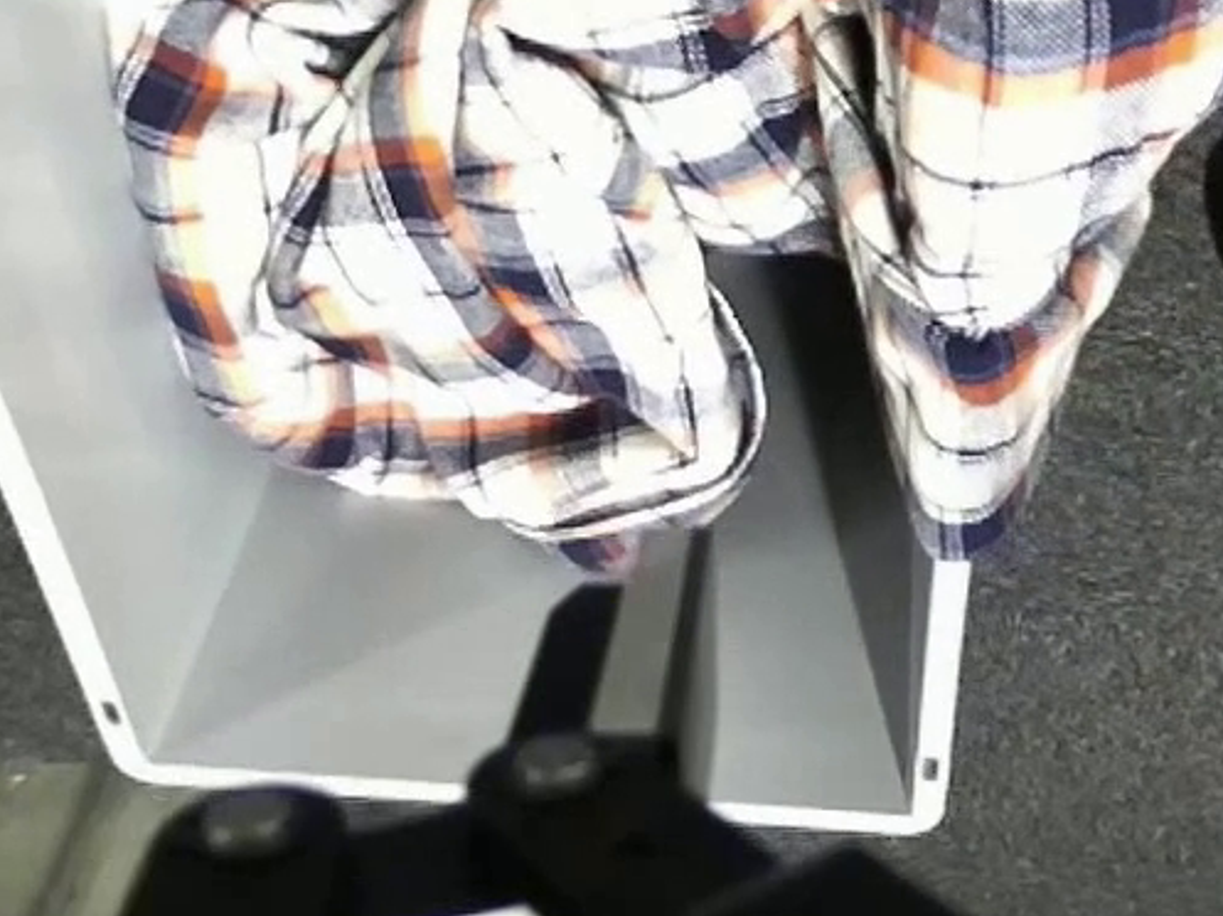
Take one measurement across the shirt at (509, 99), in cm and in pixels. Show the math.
Real size ≈ 43.3 cm
Edges: (107, 2), (1131, 250)
Size in pixels = √((1131 − 107)² + (250 − 2)²) = 1054 px
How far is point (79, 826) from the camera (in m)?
2.088
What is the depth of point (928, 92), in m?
0.531
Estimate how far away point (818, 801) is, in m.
0.807
